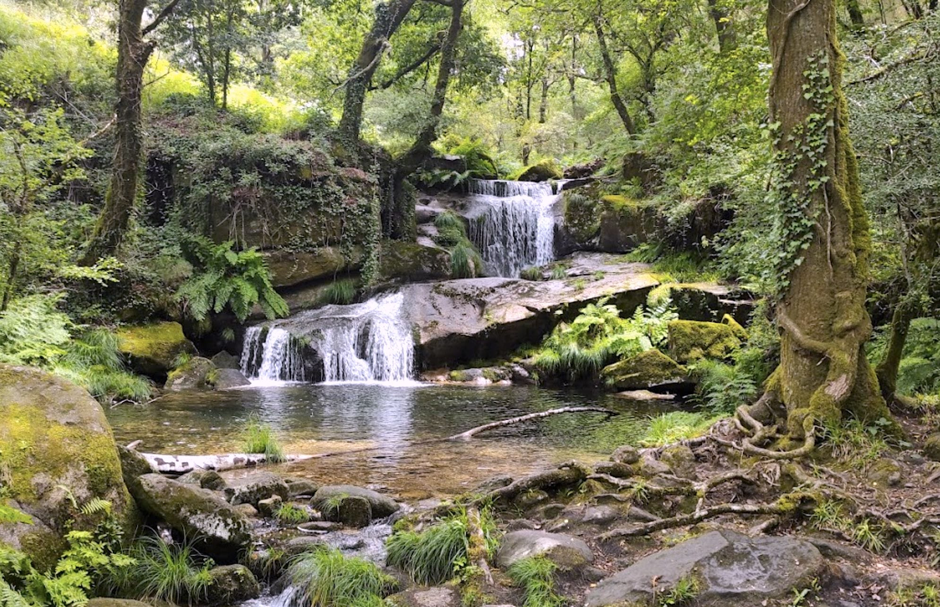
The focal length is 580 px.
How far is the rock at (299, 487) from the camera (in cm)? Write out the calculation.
Edges: (288, 487), (319, 486)
Real size ≈ 28.7 cm
Size in pixels = sqrt((319 - 288)^2 + (487 - 486)^2) = 31 px
Distance from the camera = focal length * real size / size in pixels = 580 * 28.7 / 31 = 537.0 cm
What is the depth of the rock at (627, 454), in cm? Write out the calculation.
Edges: (613, 452), (640, 457)
Real size ≈ 25.5 cm
Size in pixels = sqrt((640 - 613)^2 + (457 - 452)^2) = 27 px
Distance from the camera = focal length * real size / size in pixels = 580 * 25.5 / 27 = 547.8 cm
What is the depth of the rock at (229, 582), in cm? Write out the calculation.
Edges: (206, 590), (260, 590)
Real size ≈ 32.8 cm
Size in pixels = 260 - 206 = 54 px
Distance from the camera = focal length * real size / size in pixels = 580 * 32.8 / 54 = 352.3 cm
